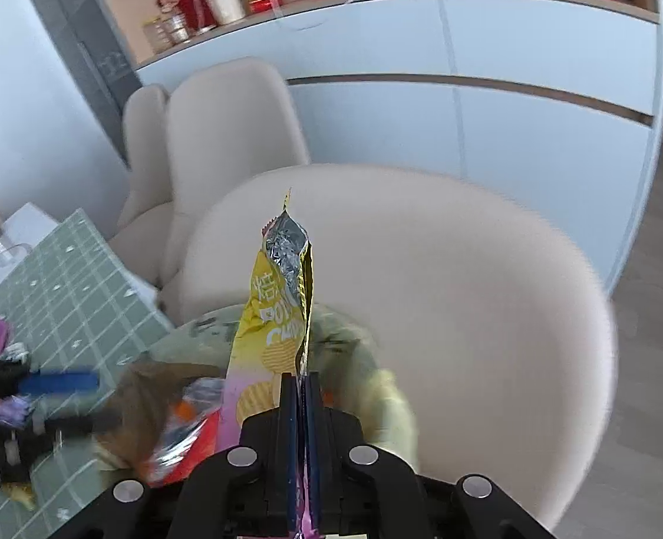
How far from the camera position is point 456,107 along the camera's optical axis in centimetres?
68.5

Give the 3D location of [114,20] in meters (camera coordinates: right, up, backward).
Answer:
(-0.833, 1.038, -1.018)

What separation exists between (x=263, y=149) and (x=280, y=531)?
85.5 cm

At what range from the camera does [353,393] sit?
23.4cm

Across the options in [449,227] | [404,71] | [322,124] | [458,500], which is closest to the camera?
[458,500]

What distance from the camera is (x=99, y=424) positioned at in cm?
15.3

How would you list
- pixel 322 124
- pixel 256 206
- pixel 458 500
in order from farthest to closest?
pixel 322 124
pixel 256 206
pixel 458 500

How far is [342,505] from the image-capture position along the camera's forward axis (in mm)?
64

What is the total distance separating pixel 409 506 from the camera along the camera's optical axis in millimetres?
58

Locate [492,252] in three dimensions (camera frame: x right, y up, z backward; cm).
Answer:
(9.3, 1.1, -19.4)

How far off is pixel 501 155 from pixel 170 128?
0.818m

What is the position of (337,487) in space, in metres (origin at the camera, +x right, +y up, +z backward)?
(0.002, -0.047, -0.069)

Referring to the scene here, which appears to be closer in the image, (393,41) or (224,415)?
(224,415)

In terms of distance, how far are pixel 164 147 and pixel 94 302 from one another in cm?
80.5

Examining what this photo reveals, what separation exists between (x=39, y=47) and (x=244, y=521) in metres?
2.492

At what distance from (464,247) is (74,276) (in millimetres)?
552

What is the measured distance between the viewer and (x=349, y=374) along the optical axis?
245 millimetres

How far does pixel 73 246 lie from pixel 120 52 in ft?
3.855

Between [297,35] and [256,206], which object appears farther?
[297,35]

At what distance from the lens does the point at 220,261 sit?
0.958ft

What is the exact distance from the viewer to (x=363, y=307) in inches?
10.03

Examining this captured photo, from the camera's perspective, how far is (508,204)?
191 millimetres
